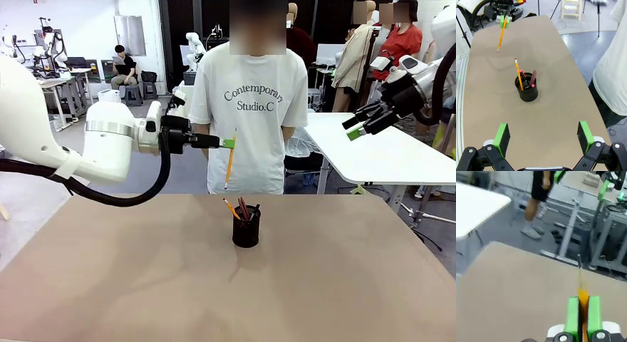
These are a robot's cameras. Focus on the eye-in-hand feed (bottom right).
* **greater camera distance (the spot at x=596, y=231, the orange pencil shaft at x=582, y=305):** The spot at x=596, y=231
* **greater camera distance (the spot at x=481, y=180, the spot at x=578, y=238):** The spot at x=481, y=180
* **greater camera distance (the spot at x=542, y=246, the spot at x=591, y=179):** The spot at x=542, y=246
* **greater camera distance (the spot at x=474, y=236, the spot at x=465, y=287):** The spot at x=474, y=236
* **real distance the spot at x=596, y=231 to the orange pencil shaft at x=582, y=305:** 8.4 feet
